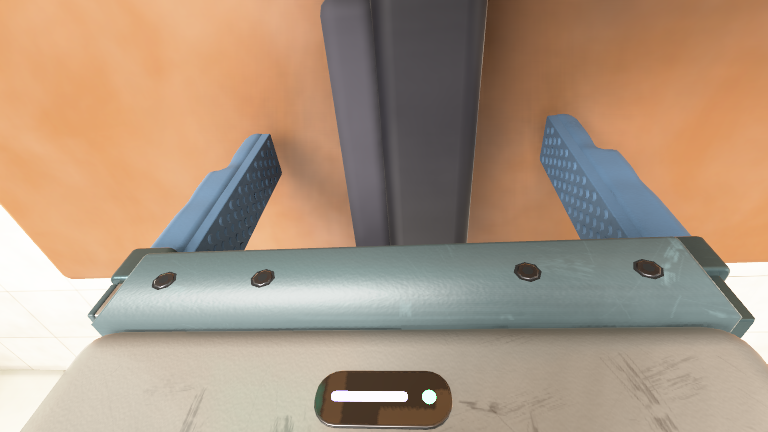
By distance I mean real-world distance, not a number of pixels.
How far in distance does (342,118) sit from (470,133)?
3.9 cm

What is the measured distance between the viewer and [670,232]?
0.092 m

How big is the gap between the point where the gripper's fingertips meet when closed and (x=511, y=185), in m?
0.060

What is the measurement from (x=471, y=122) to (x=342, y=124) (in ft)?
0.128

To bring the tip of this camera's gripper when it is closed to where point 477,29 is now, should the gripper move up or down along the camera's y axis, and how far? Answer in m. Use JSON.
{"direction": "up", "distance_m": 0.018}

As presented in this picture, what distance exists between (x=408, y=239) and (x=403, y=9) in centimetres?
7.6

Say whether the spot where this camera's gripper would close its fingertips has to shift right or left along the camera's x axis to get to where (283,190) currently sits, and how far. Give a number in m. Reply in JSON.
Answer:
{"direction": "left", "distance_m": 0.060}

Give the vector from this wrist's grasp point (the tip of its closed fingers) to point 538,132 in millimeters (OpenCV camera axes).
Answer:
(59, -7, 6)

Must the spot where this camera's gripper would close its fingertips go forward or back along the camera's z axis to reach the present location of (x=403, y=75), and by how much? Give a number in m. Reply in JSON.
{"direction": "back", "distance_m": 0.057}

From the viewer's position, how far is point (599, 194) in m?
0.107

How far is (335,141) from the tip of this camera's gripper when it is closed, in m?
0.035

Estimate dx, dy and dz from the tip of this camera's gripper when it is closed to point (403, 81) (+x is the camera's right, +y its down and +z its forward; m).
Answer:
(-0.003, -0.008, -0.056)

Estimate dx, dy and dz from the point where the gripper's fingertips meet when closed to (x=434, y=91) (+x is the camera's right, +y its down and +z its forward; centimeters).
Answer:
(0.5, -0.5, -5.5)

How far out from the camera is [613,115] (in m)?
0.161

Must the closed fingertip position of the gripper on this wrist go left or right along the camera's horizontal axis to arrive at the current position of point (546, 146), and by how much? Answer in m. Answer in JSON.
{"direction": "right", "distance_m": 0.055}

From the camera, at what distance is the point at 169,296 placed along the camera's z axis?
0.243 ft

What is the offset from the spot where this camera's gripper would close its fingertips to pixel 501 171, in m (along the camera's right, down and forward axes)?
(0.046, 0.008, 0.020)

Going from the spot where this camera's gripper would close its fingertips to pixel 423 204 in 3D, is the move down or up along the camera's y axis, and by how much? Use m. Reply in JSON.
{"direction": "down", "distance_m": 0.025}

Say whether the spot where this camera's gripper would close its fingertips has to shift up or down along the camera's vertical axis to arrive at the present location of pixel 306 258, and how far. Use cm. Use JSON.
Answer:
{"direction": "down", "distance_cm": 3.8}

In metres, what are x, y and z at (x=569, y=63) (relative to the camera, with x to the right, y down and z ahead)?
(0.072, -0.059, 0.149)
